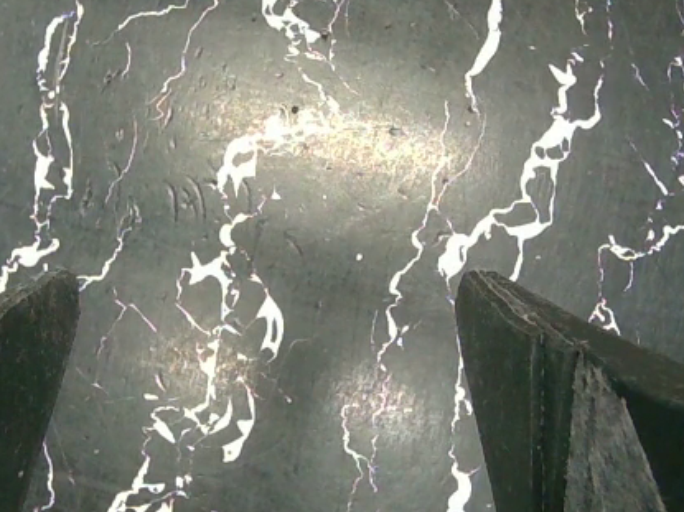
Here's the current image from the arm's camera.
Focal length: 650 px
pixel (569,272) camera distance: 30.1 cm.
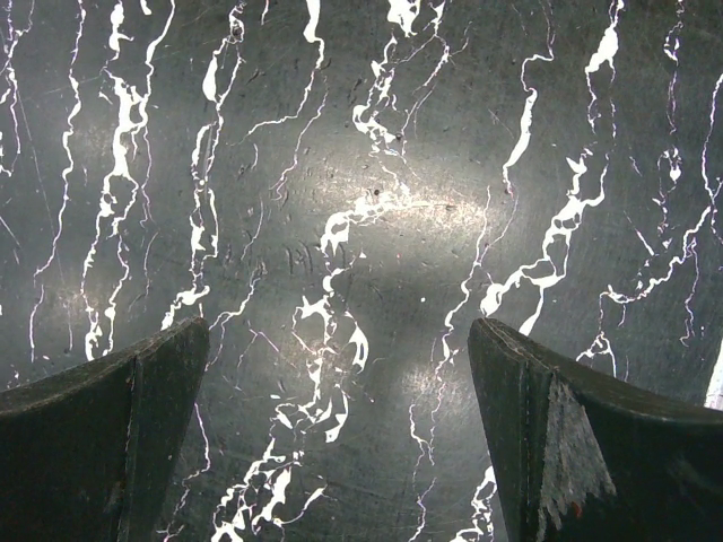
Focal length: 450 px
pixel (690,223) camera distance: 26.5 cm.
